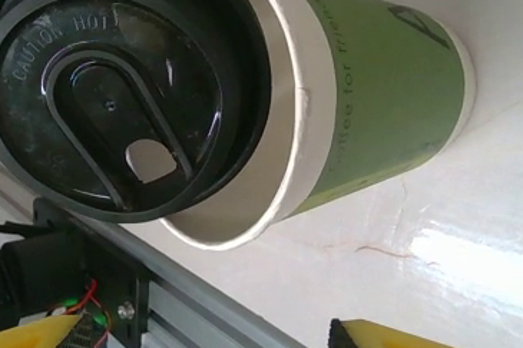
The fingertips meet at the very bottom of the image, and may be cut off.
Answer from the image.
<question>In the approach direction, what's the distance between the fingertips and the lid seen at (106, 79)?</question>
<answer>Around 5.9 cm.</answer>
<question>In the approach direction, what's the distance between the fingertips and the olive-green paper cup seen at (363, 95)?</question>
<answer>Around 7.1 cm.</answer>
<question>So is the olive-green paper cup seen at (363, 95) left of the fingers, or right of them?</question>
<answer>Right.</answer>
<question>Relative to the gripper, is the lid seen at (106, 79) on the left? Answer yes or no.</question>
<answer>Yes.</answer>
